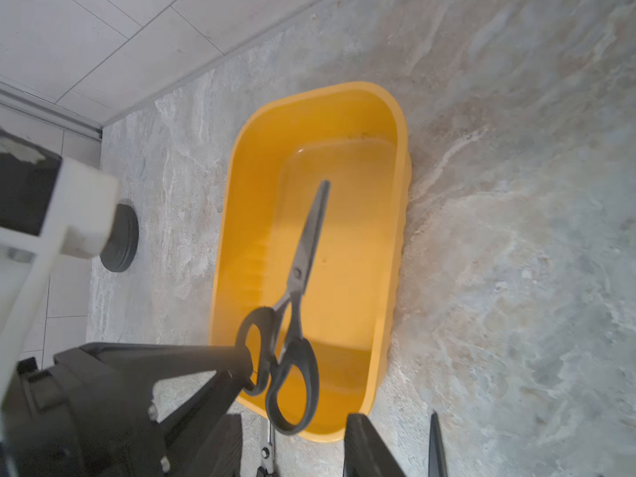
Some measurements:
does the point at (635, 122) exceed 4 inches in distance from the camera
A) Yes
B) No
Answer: A
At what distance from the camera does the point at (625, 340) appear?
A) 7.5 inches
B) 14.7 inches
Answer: A
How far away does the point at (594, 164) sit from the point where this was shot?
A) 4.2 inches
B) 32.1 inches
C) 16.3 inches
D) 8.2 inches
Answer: D
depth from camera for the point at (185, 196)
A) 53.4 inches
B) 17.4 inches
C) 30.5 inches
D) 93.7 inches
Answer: B
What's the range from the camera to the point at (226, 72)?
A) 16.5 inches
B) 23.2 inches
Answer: A
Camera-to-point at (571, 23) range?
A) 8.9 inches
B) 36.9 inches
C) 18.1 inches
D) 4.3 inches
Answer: A
